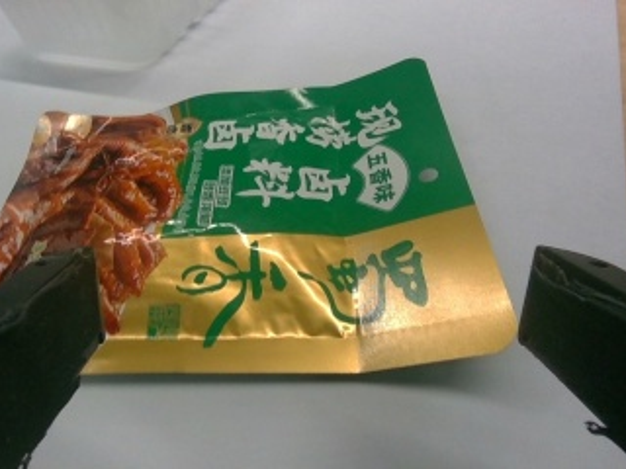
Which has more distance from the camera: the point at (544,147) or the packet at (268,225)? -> the point at (544,147)
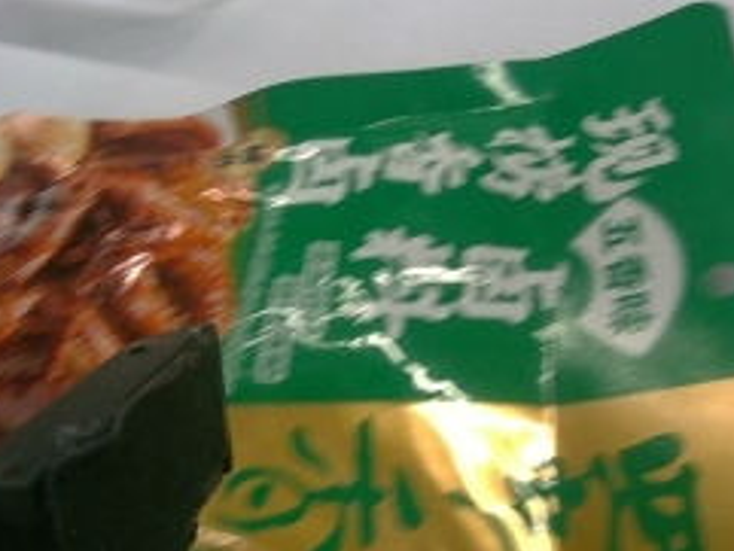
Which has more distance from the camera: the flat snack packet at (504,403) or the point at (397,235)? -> the point at (397,235)
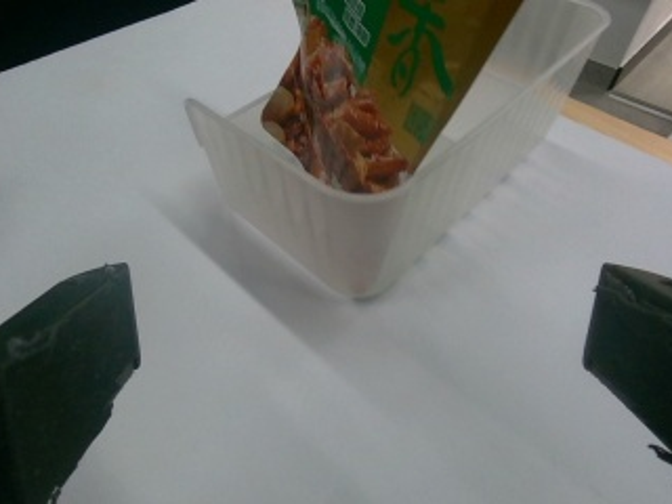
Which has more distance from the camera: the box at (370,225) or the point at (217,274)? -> the point at (217,274)
